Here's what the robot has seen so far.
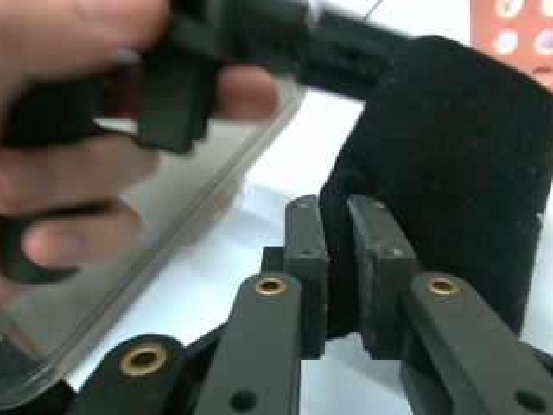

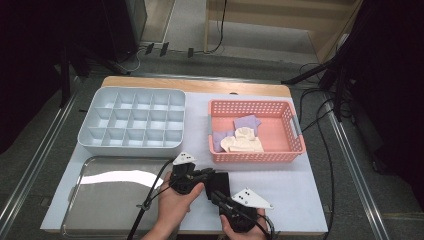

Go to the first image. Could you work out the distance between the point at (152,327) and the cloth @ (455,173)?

Roughly 0.136 meters in a straight line.

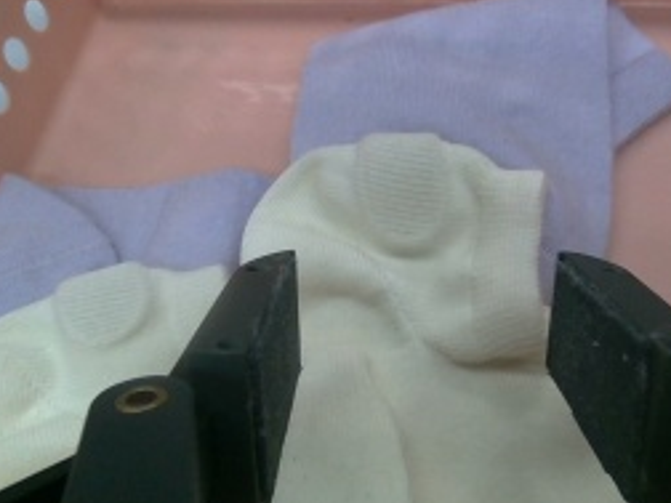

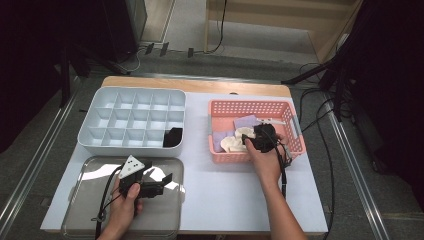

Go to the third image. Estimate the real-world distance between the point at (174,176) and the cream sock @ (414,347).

Approximately 0.087 meters.

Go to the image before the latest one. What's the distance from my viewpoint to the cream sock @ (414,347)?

0.122 meters or so.

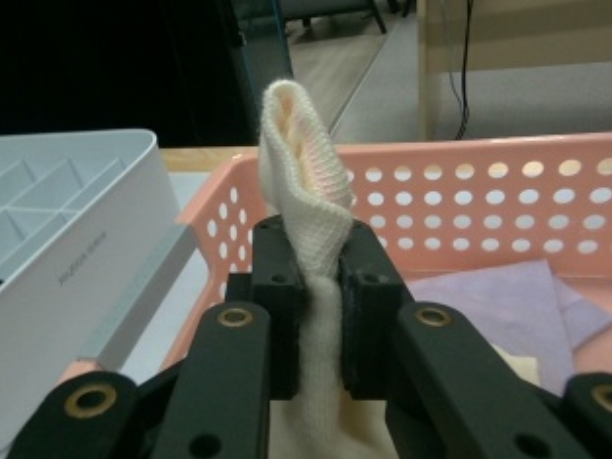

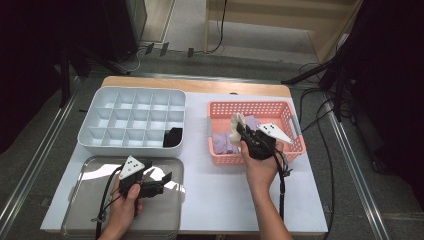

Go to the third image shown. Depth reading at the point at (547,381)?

0.118 meters or so.

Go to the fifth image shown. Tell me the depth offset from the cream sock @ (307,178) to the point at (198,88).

1.254 meters more distance.

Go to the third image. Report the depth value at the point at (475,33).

0.152 meters.

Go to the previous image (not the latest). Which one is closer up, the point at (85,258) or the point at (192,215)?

The point at (192,215), by the look of it.

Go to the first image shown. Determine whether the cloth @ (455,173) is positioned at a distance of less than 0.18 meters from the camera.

yep

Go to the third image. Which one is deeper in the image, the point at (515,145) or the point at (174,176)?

It would be the point at (174,176).

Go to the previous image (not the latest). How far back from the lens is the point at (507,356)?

Its depth is about 0.182 meters.

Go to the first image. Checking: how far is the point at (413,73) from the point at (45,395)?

Close to 0.182 meters.

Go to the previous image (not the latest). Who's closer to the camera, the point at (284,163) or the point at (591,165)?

The point at (284,163).

